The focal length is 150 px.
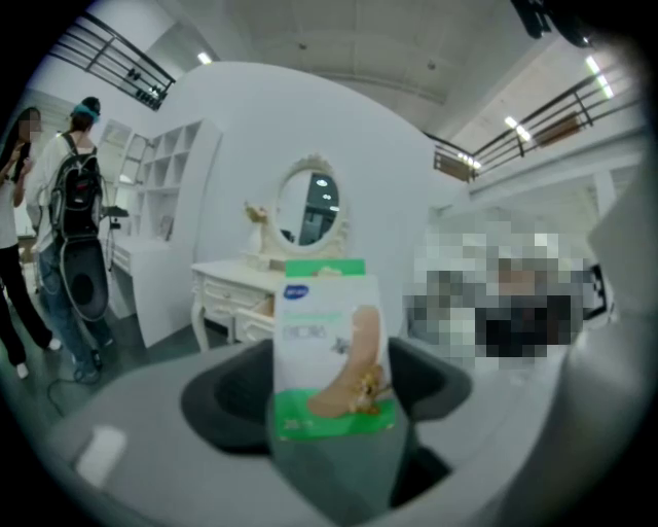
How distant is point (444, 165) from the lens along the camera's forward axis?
7.586 feet

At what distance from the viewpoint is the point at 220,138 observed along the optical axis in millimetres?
1003

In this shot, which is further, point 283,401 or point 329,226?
point 329,226

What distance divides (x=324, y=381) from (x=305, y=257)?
97.1 centimetres

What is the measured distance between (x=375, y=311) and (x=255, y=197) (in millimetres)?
1245

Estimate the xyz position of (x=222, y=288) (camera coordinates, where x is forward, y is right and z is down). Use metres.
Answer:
(0.668, -0.525, 0.124)

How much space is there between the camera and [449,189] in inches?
92.34

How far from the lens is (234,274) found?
722 mm

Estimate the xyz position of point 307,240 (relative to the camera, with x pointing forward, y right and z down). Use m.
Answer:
(1.064, -0.152, -0.162)

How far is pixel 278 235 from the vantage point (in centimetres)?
103.3

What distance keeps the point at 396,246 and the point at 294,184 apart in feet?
2.785

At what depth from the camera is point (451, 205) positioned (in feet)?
7.844

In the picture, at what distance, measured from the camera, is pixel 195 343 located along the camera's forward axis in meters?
1.076

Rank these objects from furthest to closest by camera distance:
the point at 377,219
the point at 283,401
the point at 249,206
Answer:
the point at 377,219
the point at 249,206
the point at 283,401

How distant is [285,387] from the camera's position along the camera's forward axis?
75mm

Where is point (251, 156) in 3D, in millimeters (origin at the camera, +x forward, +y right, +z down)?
(1019, -626, -853)

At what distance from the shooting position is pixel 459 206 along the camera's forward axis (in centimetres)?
236.1

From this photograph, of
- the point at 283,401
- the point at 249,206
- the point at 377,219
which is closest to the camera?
the point at 283,401

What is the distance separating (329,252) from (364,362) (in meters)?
0.942

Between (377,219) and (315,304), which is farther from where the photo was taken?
(377,219)

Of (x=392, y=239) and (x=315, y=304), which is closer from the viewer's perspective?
(x=315, y=304)

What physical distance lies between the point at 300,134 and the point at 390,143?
2.247 feet

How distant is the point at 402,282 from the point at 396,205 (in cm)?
55.4
